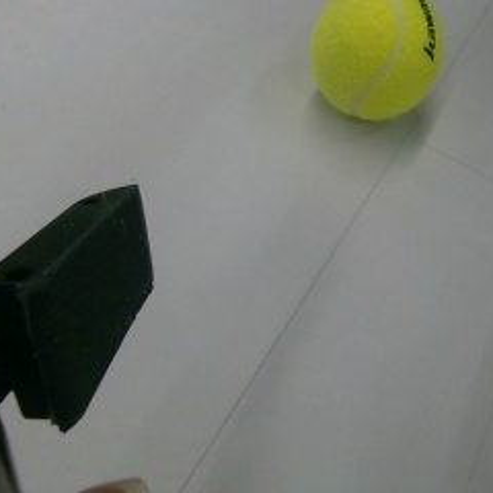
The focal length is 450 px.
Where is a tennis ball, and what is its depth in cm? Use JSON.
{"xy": [376, 35], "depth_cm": 19.8}
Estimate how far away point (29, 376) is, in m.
0.066
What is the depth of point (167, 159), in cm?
22.5
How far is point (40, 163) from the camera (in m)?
0.215
